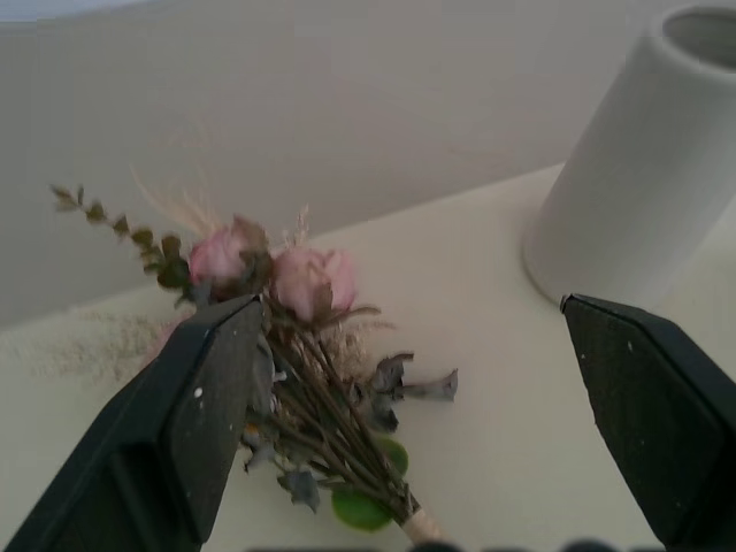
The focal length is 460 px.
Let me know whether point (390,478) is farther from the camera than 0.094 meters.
Yep.
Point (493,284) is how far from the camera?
~0.287 meters.
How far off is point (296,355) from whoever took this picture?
~0.217 meters.
